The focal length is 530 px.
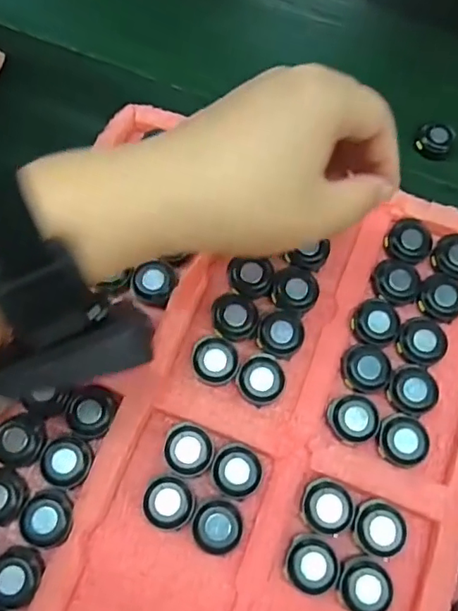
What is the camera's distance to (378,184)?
24.4 cm

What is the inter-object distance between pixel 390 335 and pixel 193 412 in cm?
13.2

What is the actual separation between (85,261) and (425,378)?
22.3 cm

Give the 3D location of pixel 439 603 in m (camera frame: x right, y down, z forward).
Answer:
(0.114, 0.161, 0.285)

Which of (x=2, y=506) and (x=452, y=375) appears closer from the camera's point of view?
(x=2, y=506)

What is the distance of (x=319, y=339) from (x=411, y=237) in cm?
9.3

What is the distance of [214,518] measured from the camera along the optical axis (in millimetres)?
295

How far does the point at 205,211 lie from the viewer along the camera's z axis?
204 millimetres

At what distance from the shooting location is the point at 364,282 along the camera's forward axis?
0.351m

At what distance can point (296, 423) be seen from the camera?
0.320 metres

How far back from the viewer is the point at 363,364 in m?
0.325

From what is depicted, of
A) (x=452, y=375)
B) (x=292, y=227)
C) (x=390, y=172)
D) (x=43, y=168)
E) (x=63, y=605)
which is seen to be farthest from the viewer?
(x=452, y=375)

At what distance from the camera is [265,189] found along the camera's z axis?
0.683 feet

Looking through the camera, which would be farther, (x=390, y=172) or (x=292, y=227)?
(x=390, y=172)

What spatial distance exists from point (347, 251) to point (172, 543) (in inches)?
8.44

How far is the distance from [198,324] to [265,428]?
8.0cm

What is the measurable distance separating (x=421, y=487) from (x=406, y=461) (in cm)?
1.7

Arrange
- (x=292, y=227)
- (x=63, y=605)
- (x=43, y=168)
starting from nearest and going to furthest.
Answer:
(x=43, y=168)
(x=292, y=227)
(x=63, y=605)

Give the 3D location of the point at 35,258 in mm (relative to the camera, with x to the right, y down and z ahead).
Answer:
(-67, -16, 186)

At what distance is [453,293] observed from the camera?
1.111ft

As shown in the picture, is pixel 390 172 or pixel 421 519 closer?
pixel 390 172

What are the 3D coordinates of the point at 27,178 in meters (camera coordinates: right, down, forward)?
(-0.070, -0.044, 0.186)

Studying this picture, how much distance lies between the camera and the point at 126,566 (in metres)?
0.299
